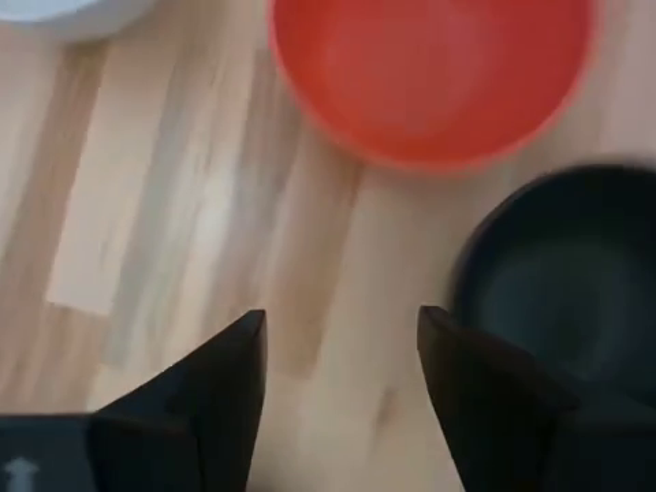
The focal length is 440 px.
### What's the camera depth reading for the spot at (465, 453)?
approximately 8.6 cm

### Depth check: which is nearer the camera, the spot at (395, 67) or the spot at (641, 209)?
the spot at (641, 209)

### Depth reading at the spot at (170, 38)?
approximately 27.3 cm

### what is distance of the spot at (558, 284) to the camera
approximately 27.0 cm

